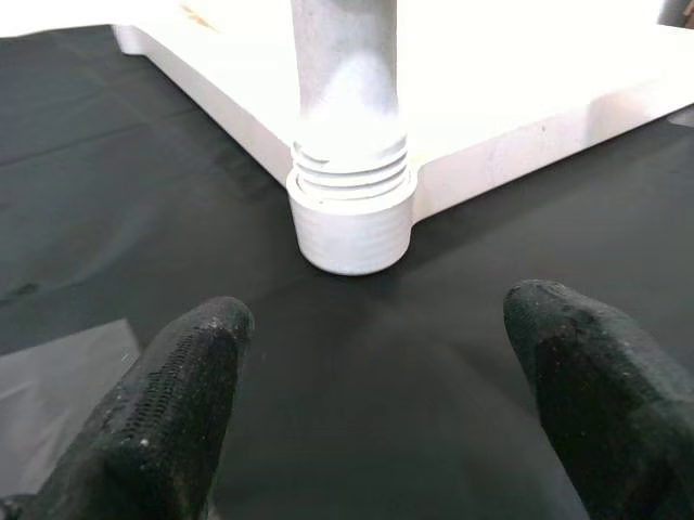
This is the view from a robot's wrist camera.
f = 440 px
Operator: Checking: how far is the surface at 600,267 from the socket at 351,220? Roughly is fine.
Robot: It's about 13 centimetres.
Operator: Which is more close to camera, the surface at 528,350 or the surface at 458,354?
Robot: Looks like the surface at 528,350.
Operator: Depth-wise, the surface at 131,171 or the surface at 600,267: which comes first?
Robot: The surface at 600,267 is nearer.
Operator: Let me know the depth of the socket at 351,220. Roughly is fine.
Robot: About 19 centimetres.
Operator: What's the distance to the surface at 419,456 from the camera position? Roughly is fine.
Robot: Its depth is about 14 centimetres.
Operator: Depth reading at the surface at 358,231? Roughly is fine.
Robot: Maybe 19 centimetres.
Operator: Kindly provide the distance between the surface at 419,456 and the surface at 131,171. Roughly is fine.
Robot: Estimated: 26 centimetres.
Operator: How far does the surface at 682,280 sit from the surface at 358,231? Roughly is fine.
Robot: approx 16 centimetres
